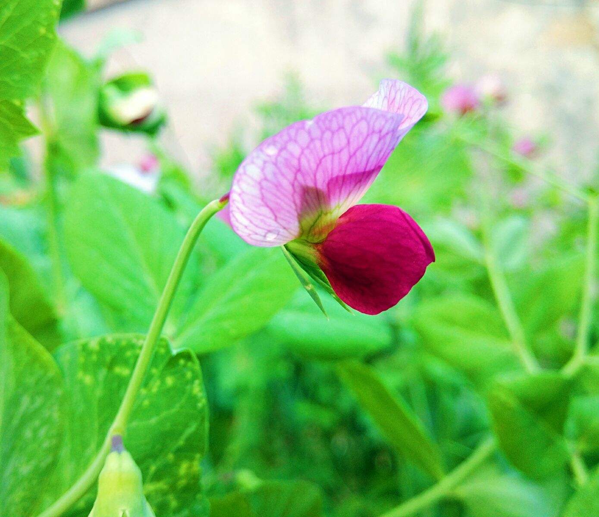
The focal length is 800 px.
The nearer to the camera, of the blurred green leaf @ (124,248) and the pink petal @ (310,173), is the pink petal.
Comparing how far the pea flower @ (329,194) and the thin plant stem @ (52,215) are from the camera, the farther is the thin plant stem.
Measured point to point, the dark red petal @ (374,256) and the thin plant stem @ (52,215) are 8 centimeters apart.
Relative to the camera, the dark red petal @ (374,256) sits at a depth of 10 centimeters.
